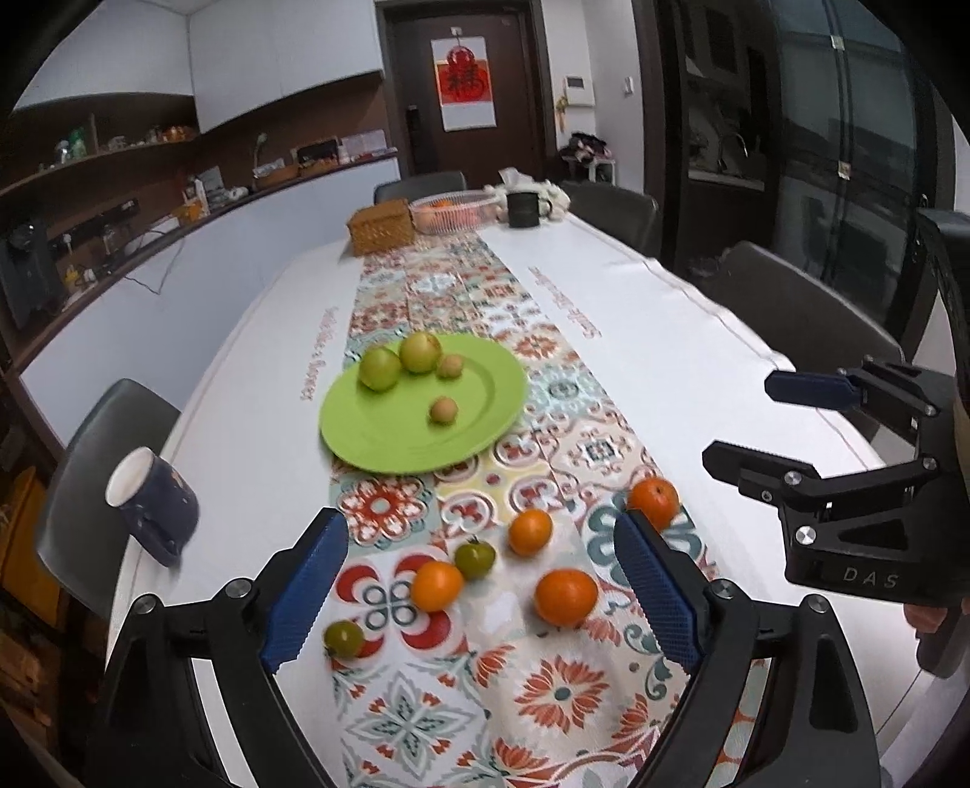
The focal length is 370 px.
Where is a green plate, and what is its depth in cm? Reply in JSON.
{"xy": [382, 433], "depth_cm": 35.7}
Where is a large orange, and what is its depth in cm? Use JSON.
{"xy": [655, 496], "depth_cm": 23.9}
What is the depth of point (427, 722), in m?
0.17
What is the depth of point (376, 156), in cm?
153.6
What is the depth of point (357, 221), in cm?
80.3
